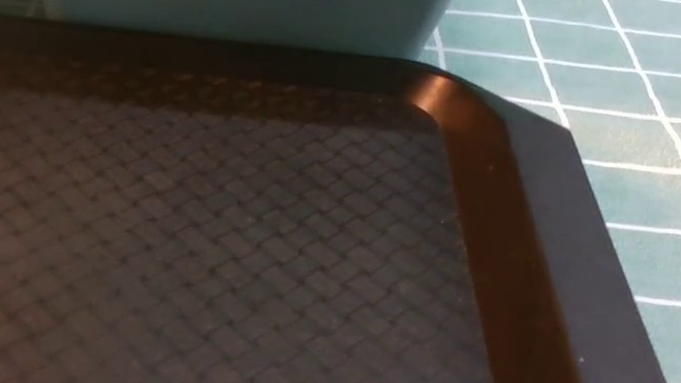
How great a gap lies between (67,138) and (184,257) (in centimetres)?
8.0

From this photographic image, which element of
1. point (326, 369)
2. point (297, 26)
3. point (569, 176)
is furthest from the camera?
point (297, 26)

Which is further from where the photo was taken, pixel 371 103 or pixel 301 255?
pixel 371 103

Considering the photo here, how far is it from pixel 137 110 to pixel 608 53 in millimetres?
246

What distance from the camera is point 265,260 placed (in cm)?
32.8

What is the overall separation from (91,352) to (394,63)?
20.1cm

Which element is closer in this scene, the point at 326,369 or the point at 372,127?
the point at 326,369

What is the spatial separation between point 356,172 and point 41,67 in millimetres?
144

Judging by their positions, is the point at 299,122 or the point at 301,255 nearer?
the point at 301,255

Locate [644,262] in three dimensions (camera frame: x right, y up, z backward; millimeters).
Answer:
(116, -28, -368)

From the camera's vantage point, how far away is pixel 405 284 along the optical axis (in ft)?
1.080

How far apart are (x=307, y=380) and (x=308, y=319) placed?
26 millimetres

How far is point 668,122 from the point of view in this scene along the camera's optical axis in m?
0.450

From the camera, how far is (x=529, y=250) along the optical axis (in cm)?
31.5

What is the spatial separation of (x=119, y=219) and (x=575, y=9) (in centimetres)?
30.1

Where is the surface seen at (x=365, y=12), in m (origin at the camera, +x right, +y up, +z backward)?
(0.010, 0.077, -0.409)

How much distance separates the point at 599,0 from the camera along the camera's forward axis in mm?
538

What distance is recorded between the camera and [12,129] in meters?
0.363

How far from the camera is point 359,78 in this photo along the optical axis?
42.1 centimetres

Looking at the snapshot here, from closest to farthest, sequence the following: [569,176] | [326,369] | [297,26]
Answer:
[326,369]
[569,176]
[297,26]

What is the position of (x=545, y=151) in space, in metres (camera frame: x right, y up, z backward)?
(0.076, 0.015, -0.357)

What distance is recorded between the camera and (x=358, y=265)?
332mm

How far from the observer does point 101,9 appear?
41.0 cm
